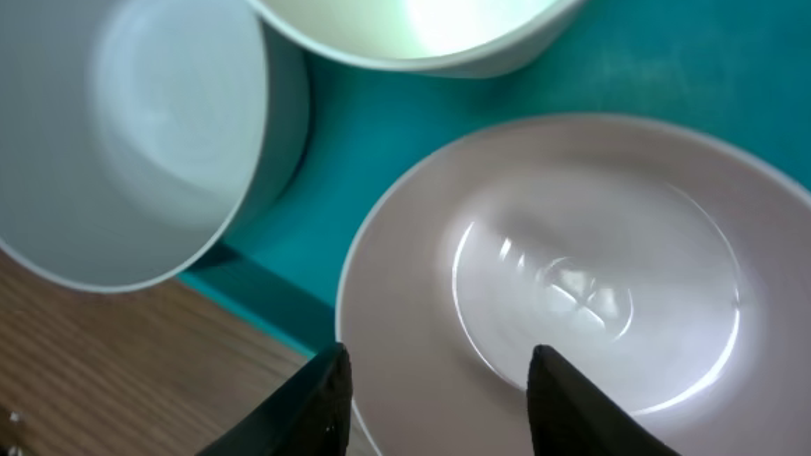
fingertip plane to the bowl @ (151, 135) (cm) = 10
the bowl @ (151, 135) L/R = left
